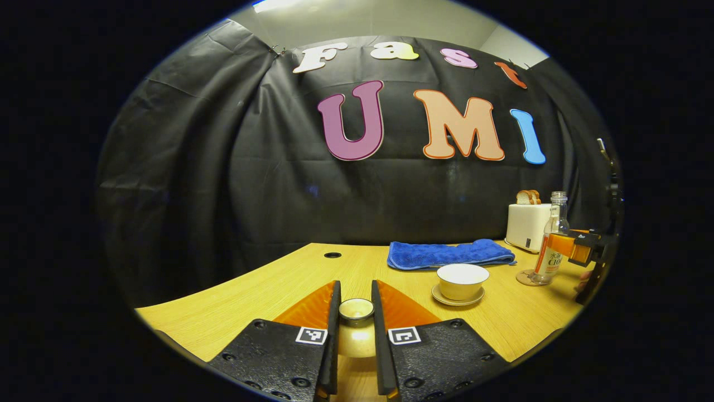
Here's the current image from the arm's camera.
camera depth of the spot at pixel column 280, row 86:
0.62 m
measured depth of the spot at pixel column 340, row 247:
0.63 m
nearer the camera, the spot at pixel column 244, row 135 or the spot at pixel column 250, row 298:
the spot at pixel column 250, row 298
